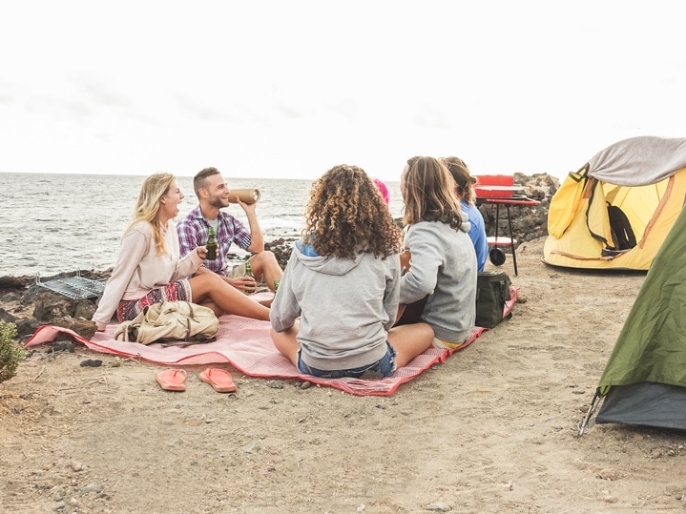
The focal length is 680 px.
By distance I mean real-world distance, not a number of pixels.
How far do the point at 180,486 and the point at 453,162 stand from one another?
4164mm

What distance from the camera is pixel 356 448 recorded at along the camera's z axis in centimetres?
387

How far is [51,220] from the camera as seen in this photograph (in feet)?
112

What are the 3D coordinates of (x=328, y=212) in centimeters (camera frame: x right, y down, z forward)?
(-10, -30, 462)

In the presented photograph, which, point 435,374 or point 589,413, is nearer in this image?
point 589,413

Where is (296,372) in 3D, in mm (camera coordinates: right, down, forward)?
(-349, 864, 5135)

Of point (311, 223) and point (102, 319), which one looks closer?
point (311, 223)

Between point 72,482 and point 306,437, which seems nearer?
point 72,482

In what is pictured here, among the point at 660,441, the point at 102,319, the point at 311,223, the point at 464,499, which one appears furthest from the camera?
the point at 102,319

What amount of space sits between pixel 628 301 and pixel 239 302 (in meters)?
4.46

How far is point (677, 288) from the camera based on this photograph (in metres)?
3.82

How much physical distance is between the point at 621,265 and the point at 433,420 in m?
6.67

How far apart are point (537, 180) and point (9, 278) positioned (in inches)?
708

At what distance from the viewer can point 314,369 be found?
499 centimetres

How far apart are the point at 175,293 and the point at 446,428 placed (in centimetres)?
324

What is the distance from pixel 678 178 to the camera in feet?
31.1

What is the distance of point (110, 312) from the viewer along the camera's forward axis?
6336mm

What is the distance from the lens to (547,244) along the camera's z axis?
11.4m

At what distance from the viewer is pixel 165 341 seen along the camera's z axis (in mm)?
6020

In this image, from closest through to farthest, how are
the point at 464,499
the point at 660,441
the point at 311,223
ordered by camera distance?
1. the point at 464,499
2. the point at 660,441
3. the point at 311,223

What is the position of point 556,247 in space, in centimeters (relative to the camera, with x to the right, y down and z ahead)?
(343, -15, 1092)

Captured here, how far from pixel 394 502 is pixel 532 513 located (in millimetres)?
633

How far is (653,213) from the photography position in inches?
407
